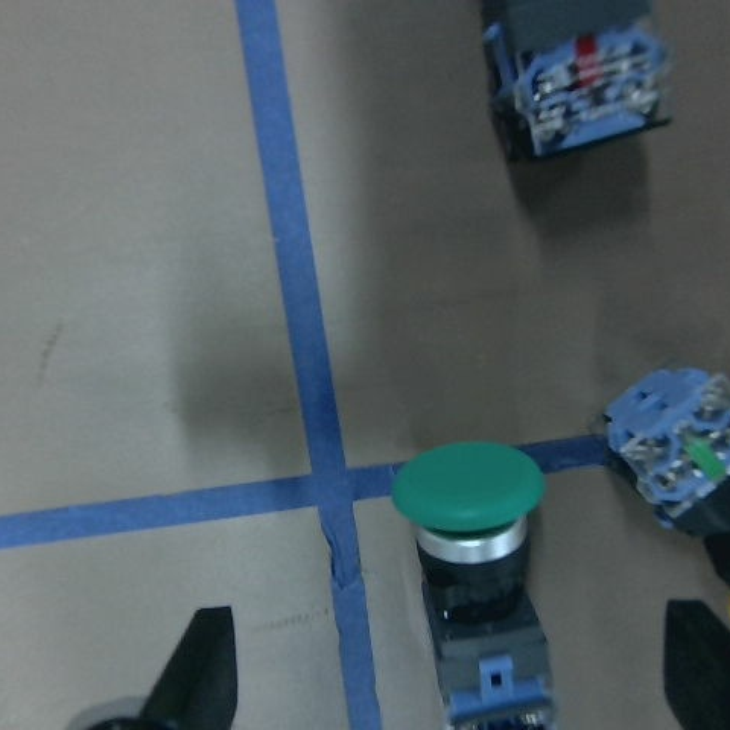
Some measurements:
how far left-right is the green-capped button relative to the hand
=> 0.6cm right
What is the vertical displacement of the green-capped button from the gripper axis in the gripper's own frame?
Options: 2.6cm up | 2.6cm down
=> 2.6cm up
